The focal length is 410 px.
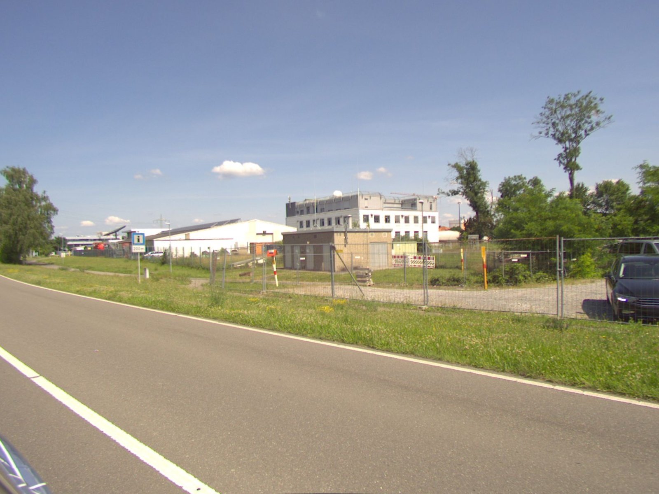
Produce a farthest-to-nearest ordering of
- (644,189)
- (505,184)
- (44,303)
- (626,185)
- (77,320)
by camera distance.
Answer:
1. (505,184)
2. (626,185)
3. (644,189)
4. (44,303)
5. (77,320)

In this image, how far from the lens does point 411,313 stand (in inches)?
385

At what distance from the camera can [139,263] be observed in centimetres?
5935

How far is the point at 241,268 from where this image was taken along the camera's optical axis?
41191mm

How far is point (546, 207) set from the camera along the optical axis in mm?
23691

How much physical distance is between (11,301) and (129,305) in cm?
500

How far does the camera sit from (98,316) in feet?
33.1

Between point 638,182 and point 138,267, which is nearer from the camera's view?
point 638,182

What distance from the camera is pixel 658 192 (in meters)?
21.8

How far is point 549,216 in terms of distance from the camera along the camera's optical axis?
76.4 ft

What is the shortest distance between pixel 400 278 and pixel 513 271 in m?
6.91

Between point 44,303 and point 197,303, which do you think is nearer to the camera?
point 197,303

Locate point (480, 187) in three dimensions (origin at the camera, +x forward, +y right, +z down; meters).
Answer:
(75.63, 27.77, -10.70)

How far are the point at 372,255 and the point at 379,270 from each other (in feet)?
5.35

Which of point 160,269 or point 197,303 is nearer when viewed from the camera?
point 197,303

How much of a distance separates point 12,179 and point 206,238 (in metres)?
31.0

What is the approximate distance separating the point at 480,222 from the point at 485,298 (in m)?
69.1

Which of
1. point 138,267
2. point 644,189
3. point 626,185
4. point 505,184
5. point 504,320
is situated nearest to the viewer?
point 504,320

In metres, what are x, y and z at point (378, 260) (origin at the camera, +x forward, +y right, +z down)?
(34.82, 4.17, 1.12)

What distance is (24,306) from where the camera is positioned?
12.5 metres

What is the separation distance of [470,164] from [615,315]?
7107 cm

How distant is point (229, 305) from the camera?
11.6 meters

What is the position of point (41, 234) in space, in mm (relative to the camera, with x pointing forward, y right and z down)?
(66787, -46707, -1901)
